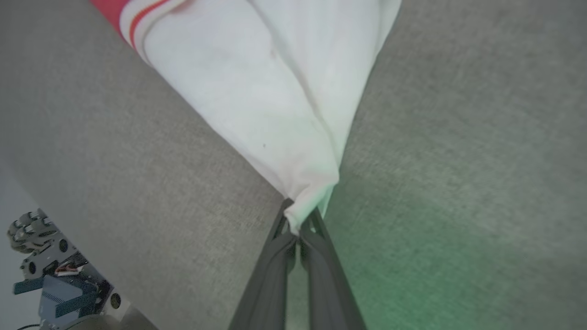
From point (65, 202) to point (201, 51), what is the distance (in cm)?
13.3

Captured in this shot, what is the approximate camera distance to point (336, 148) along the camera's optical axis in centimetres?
10.1

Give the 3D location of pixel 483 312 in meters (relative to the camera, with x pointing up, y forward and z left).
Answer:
(-0.058, 0.085, -0.075)

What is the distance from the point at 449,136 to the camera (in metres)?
0.091

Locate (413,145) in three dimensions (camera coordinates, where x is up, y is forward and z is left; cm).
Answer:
(0.8, 9.3, -5.0)

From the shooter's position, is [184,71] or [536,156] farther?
[184,71]

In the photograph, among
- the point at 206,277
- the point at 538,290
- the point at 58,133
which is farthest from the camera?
the point at 58,133

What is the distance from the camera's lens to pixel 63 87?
0.140 metres

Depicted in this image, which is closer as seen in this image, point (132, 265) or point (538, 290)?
point (538, 290)

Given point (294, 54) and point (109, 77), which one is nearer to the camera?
point (294, 54)

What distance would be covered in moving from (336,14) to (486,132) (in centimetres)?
7.8

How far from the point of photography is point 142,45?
0.122 m

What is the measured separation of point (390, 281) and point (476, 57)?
0.325 ft

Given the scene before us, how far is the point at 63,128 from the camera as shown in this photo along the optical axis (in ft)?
0.464

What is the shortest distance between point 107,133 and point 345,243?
144mm

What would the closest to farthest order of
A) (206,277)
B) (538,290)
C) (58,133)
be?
(538,290) → (206,277) → (58,133)

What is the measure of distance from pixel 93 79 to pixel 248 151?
110 millimetres

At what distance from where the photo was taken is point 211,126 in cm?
11.5

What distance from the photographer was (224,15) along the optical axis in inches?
4.27

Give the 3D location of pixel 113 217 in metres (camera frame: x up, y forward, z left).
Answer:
(-0.031, 0.131, 0.104)

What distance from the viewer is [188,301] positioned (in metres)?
0.118

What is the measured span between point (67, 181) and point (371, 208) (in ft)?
0.603

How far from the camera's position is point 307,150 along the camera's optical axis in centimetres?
10.2
